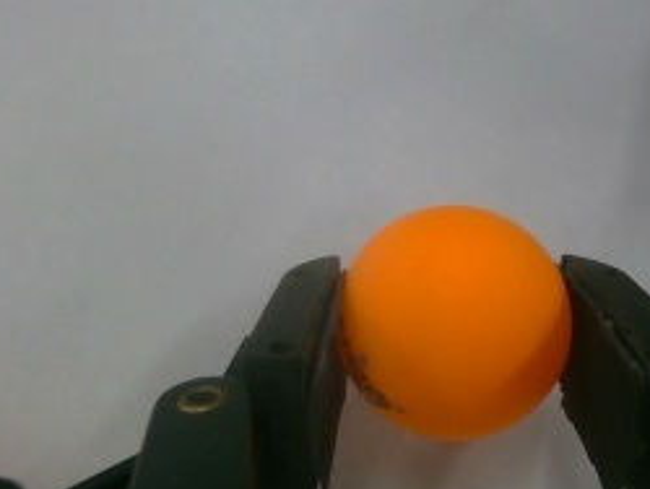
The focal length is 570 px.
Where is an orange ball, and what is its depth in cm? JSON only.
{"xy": [453, 339], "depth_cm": 7.1}
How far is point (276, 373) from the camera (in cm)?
6.7
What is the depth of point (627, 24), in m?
0.216
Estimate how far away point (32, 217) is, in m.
0.134
